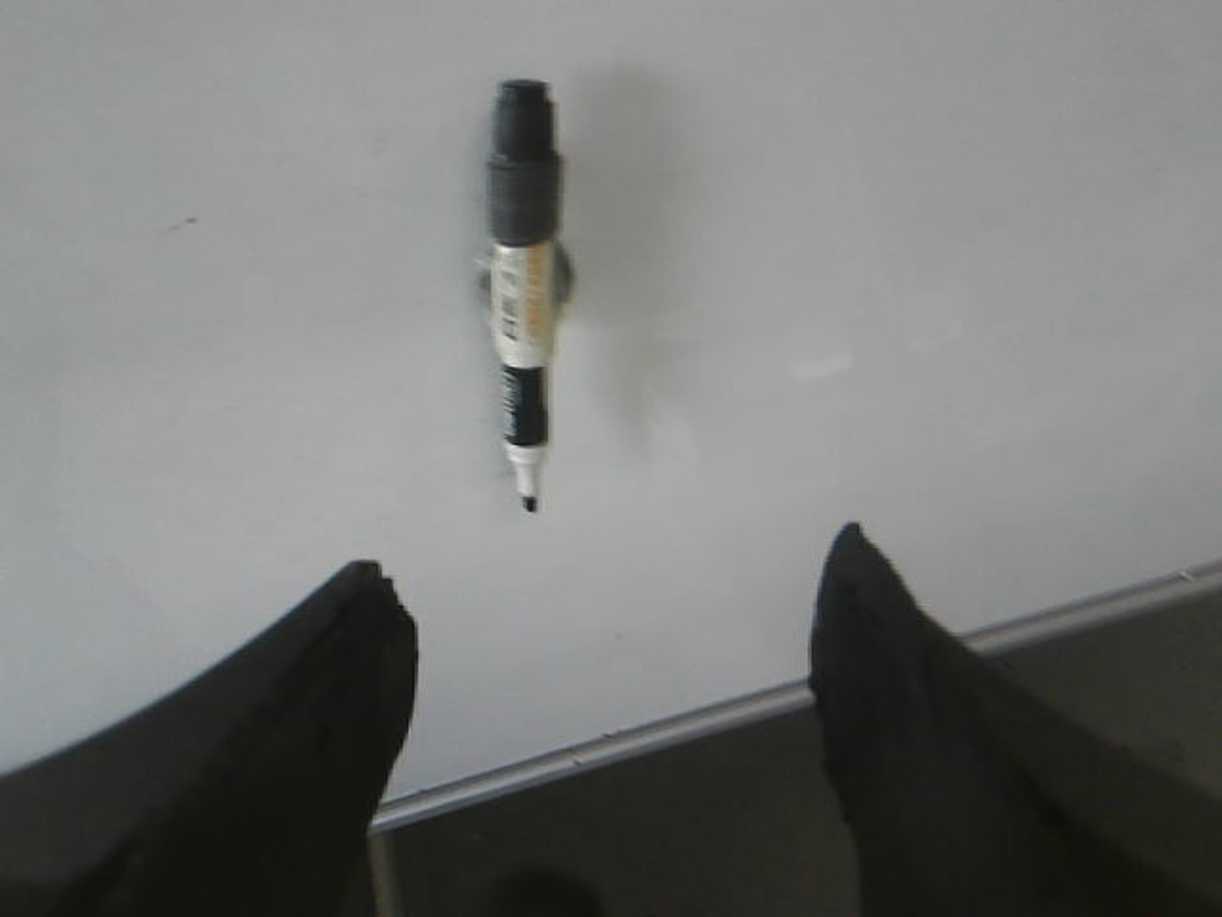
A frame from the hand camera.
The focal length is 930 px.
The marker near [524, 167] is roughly 1.9 cm across.
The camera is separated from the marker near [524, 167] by 24.8 cm.
